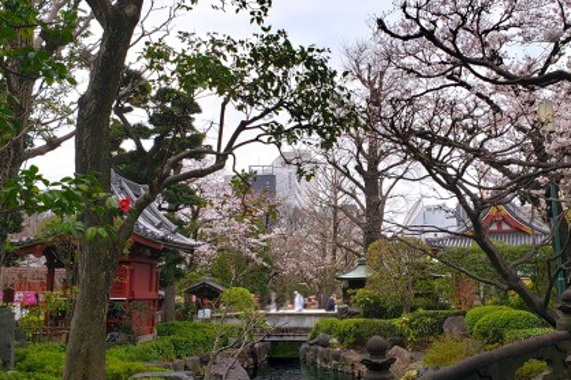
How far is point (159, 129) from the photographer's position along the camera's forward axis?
2744 centimetres

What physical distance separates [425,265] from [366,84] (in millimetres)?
8411

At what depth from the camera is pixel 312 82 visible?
30.1 ft

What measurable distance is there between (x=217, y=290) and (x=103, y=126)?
78.8 feet

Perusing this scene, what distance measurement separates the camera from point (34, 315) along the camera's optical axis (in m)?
19.9

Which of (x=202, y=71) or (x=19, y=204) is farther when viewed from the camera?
(x=202, y=71)

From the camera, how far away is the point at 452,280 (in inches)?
1074

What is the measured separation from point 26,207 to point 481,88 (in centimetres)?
1460

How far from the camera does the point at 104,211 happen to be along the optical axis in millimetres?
4724

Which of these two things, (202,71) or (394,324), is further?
(394,324)

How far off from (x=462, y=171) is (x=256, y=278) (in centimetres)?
3503

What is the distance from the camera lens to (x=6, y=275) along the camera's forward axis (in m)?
29.4

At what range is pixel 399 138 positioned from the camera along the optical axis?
7828 millimetres

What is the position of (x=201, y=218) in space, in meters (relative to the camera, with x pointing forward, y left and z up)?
(36.16, 4.79, -1.60)

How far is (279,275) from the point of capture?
44561 mm

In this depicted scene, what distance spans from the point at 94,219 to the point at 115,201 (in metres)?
3.15

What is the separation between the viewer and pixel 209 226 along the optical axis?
1417 inches

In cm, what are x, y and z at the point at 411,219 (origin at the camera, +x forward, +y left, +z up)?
(4765, -975, -226)

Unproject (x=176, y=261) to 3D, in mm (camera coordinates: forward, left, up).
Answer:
(28558, 4874, -3228)

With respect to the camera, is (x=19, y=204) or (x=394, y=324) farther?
(x=394, y=324)

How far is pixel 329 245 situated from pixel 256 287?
6.02 metres

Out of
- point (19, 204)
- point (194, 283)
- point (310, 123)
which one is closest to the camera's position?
point (19, 204)

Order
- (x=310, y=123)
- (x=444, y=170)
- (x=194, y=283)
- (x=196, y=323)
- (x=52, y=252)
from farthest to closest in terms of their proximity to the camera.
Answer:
1. (x=194, y=283)
2. (x=196, y=323)
3. (x=52, y=252)
4. (x=310, y=123)
5. (x=444, y=170)
